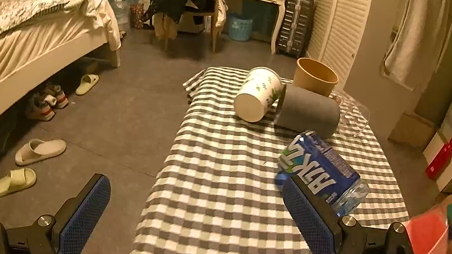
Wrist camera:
Q: Sorting items by how far they are from the camera, closest first, does the blue-labelled bottle at (320, 173) come after the white paper cup? Return JSON.
A: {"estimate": "no"}
Q: Which would a tape measure from the camera show a smaller reading for, the blue-labelled bottle at (320, 173) or the white paper cup? Return JSON.
A: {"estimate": "the blue-labelled bottle"}
